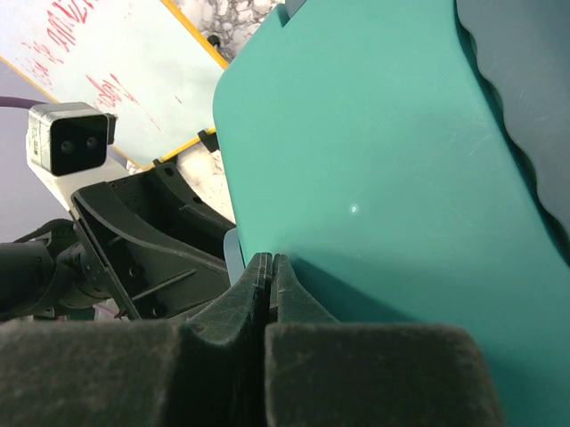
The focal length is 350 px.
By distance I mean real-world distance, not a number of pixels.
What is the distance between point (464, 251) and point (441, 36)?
62 mm

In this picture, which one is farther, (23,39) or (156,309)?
(23,39)

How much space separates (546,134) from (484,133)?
0.014m

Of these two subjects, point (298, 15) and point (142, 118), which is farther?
point (142, 118)

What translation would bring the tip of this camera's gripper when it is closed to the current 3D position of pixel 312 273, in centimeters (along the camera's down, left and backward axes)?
(0.3, -1.5, 1.1)

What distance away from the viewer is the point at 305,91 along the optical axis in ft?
0.459

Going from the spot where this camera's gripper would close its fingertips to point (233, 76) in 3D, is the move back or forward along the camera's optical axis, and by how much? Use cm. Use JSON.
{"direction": "forward", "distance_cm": 2.4}

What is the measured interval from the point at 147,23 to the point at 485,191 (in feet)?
1.203

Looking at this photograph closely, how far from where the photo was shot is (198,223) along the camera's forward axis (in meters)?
0.251

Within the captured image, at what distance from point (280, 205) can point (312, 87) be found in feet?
0.164

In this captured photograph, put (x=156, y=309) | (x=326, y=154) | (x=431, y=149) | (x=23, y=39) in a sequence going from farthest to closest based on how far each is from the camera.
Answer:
(x=23, y=39)
(x=156, y=309)
(x=326, y=154)
(x=431, y=149)

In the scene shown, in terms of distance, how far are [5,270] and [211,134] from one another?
272 mm

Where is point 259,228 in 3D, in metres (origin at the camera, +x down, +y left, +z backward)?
(0.006, 0.013, -0.163)

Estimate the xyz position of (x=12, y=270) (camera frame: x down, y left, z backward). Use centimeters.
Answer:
(3.8, 19.2, -24.1)

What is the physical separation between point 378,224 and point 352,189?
0.016 meters

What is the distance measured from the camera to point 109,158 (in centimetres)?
26.5

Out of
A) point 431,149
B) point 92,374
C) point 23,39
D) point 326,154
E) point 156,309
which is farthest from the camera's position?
point 23,39

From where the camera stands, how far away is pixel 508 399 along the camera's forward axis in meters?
0.088

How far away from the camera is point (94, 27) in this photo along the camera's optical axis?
376 mm

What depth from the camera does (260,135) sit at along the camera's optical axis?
161mm

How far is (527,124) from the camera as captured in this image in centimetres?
8.4

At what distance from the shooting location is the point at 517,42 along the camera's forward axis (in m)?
0.085

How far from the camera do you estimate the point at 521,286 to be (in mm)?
86

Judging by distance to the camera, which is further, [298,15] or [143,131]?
[143,131]

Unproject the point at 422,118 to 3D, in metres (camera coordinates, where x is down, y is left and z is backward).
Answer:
(-0.029, -0.040, -0.104)

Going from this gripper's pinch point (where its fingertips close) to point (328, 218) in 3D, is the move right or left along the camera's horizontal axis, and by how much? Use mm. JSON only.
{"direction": "right", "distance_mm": 21}

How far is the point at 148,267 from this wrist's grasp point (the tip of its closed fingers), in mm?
110
